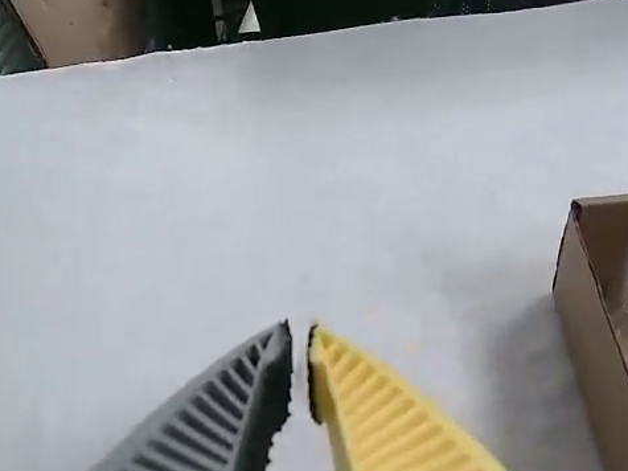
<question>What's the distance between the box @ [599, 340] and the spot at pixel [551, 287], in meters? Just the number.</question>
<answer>0.07</answer>
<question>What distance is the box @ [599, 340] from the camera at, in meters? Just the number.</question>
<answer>0.19</answer>
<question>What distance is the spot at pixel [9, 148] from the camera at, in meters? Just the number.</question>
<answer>0.39</answer>
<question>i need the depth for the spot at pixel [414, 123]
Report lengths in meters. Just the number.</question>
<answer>0.36</answer>
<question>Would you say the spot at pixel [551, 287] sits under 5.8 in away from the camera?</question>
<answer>no</answer>
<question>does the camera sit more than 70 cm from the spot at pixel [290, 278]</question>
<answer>no</answer>
